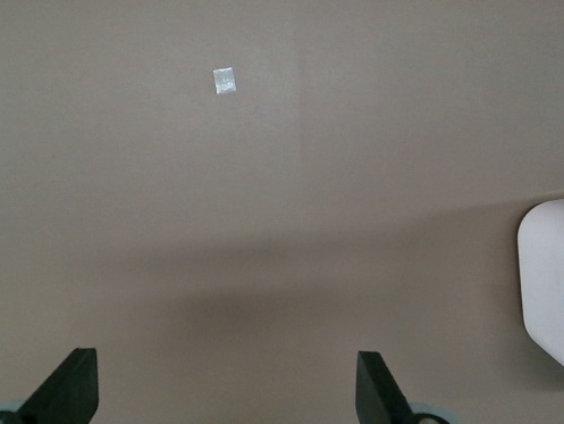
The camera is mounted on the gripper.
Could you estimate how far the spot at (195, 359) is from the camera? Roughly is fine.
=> approx. 23 inches
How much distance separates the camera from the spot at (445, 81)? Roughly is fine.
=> approx. 22 inches
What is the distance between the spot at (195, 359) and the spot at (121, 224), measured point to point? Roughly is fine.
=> approx. 8 inches
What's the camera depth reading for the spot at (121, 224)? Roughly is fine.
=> approx. 22 inches
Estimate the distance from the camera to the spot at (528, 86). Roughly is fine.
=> approx. 22 inches
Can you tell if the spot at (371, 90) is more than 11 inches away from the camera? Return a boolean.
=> true
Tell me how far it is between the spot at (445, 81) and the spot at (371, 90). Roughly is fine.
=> approx. 4 inches
